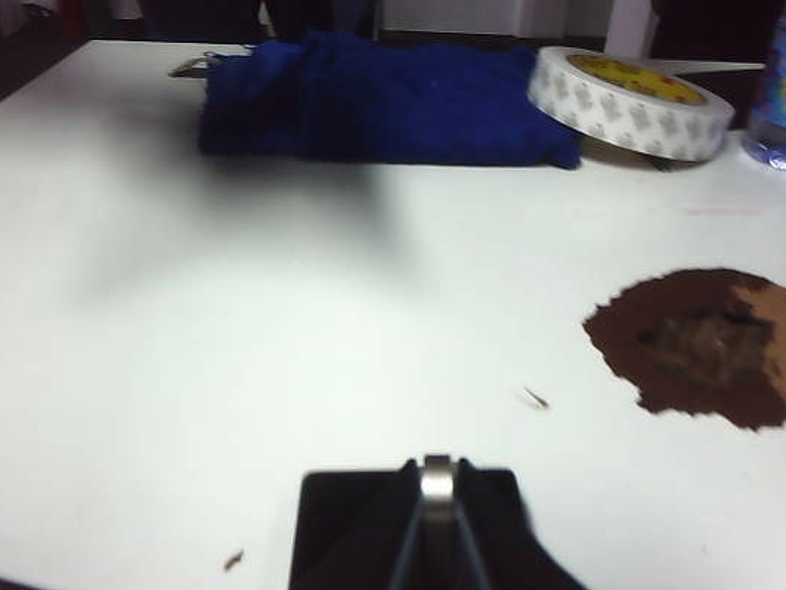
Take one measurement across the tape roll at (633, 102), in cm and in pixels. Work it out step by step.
Real size: about 10.6 cm
Edge pixels: (533, 74), (725, 132)
Size in pixels = sqrt((725 - 533)^2 + (132 - 74)^2) = 201 px
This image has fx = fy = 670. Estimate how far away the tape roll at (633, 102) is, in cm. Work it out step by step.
Distance = focal length * real size / size in pixels = 670 * 10.6 / 201 = 35.3 cm
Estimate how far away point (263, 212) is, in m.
0.29
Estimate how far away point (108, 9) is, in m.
3.36
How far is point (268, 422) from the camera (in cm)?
19.2
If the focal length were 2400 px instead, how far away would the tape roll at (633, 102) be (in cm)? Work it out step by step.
Distance = focal length * real size / size in pixels = 2400 * 10.6 / 201 = 126.6 cm
